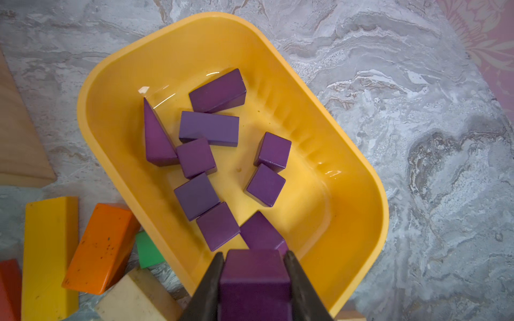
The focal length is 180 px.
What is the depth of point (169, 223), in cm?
13.8
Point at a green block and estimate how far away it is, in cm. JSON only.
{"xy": [150, 256], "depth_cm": 15.8}
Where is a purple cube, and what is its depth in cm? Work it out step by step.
Position in the image: (222, 95)
Edge pixels: (191, 103), (244, 84)
Size in pixels = √((244 - 191)² + (103 - 84)²) = 56 px
Physical size ≈ 6.2 cm
Depth = focal length · physical size / size in pixels = 180 · 6.2 / 56 = 19.9 cm
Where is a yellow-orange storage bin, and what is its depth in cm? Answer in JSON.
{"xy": [329, 213], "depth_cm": 20.2}
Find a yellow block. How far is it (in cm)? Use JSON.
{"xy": [49, 302], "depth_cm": 14.0}
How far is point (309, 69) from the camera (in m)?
0.25
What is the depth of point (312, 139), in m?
0.19
